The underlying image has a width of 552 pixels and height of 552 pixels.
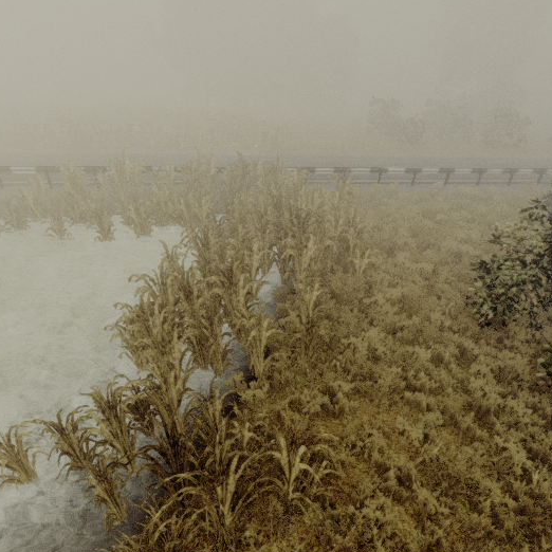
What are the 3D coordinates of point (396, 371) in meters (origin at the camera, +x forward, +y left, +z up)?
(6.29, -2.27, -1.82)

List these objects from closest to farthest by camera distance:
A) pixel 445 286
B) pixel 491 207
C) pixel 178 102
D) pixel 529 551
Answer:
pixel 529 551, pixel 445 286, pixel 491 207, pixel 178 102

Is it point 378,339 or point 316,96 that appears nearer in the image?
point 378,339

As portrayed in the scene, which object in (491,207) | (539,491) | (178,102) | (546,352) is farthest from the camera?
(178,102)

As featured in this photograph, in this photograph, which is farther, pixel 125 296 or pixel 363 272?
pixel 125 296

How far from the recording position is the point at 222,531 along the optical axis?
3.93m

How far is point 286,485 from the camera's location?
4.36 metres

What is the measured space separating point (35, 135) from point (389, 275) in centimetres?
2772

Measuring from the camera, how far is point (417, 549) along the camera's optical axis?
389cm

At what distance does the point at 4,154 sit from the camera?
20.3 meters

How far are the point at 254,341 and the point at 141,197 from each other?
436 inches

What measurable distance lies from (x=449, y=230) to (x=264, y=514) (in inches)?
435

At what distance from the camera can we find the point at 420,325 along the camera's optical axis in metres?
7.25

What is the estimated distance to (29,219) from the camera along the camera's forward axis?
13.3m

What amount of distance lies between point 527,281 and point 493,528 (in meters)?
5.04

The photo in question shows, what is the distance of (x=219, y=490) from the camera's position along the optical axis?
131 inches

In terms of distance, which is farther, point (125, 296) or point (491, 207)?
point (491, 207)

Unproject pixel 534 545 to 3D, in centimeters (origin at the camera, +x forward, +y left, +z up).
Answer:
(424, -338, -352)

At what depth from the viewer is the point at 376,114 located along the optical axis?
1292 inches

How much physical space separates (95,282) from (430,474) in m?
9.99

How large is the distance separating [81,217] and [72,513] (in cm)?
1086
